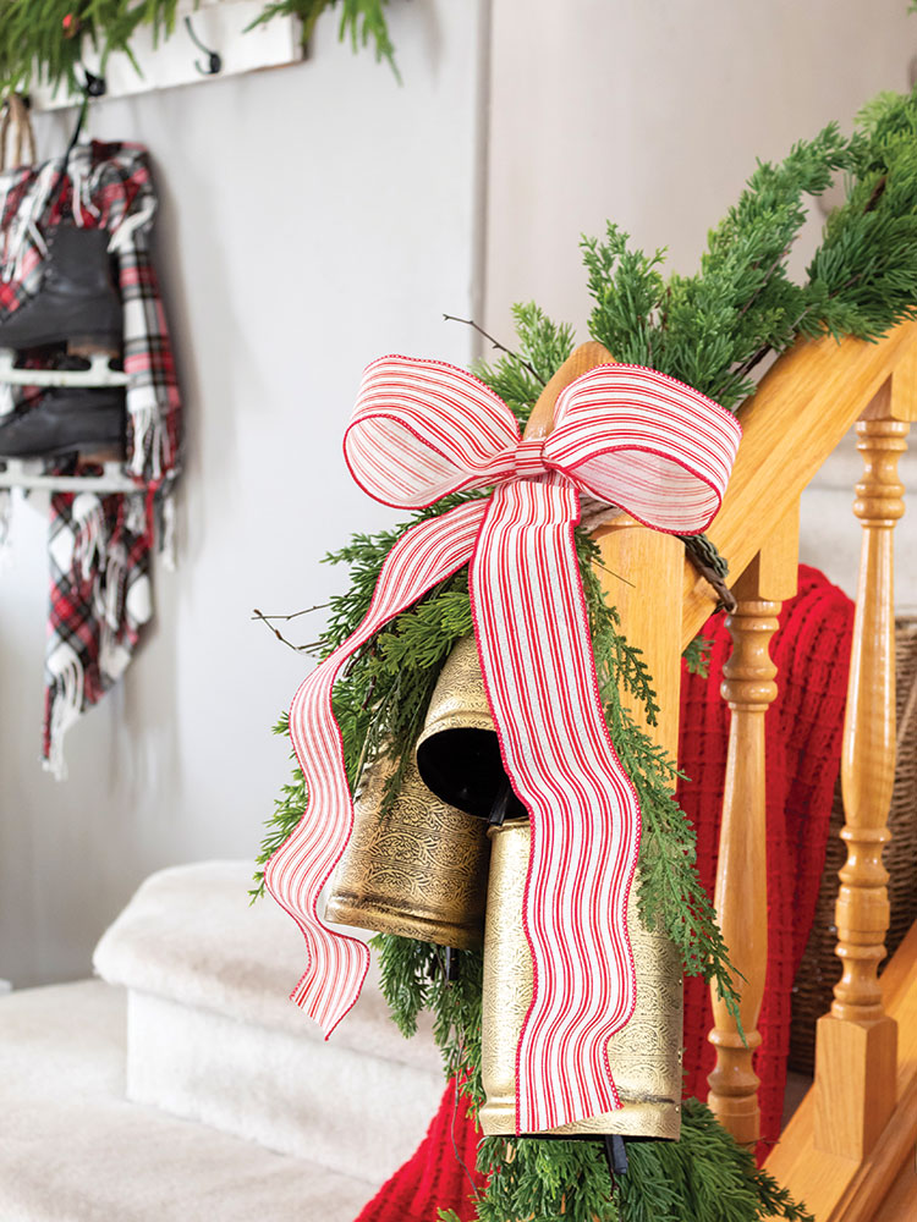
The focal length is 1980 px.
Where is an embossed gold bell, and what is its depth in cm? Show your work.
Location: (626, 1049)
Endpoints: (489, 834), (665, 1137)
Size in pixels = √((665 − 489)² + (1137 − 834)²) = 350 px
True size ≈ 23.2 cm
Depth = focal length × true size ÷ size in pixels = 1980 × 23.2 ÷ 350 = 131.2 cm
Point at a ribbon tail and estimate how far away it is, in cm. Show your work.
Location: (559, 797)
Endpoints: (530, 484), (588, 1115)
Size in pixels = √((588 − 530)² + (1115 − 484)²) = 634 px
True size ≈ 40.0 cm
Depth = focal length × true size ÷ size in pixels = 1980 × 40.0 ÷ 634 = 124.9 cm
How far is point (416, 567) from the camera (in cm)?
133.9
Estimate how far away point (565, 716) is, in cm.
125.2
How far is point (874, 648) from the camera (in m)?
1.93
